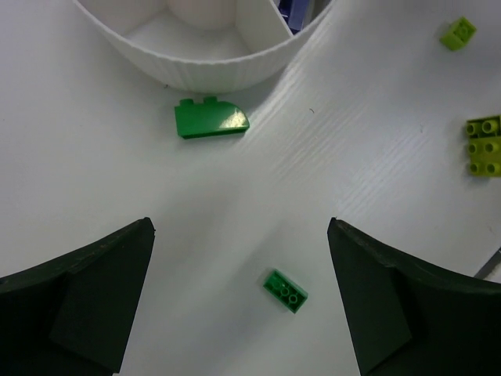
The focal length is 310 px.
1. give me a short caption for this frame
Toy building bricks scattered on a pale surface beside a white container.
2. Sideways, where's the small green brick near (284, 291) compared to the fingertips? Answer in a sentence.
It's 3.1 centimeters right.
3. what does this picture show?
Two black gripper fingers over a light surface with a few green and yellow-green toy bricks, and part of a white bowl-like container at the top.
4. Distance from the jaw tips to the rounded brick near (210, 119) along the approach axis? Tell me briefly.
Approximately 8.1 centimeters.
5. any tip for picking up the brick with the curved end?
Grip it across its flat sides, since the curved end could slip out of the jaws.
6. would 3 centimeters of forward travel leave the gripper short of the white dish near (211, 74)
yes
